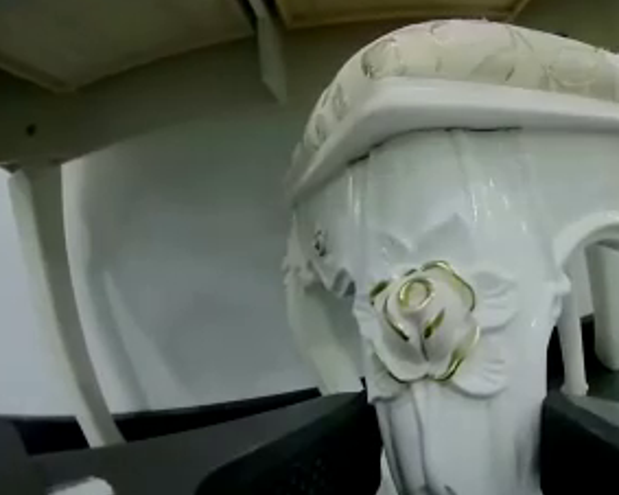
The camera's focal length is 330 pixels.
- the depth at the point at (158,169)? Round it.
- about 52 cm
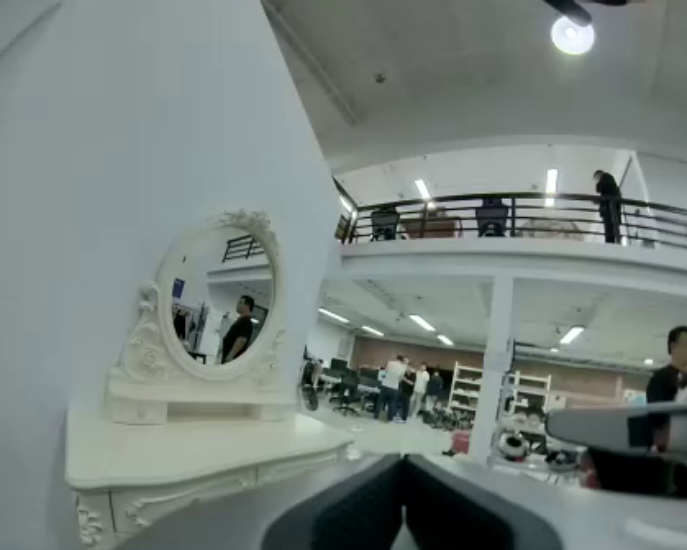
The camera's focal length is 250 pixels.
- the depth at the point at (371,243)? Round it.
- about 383 cm
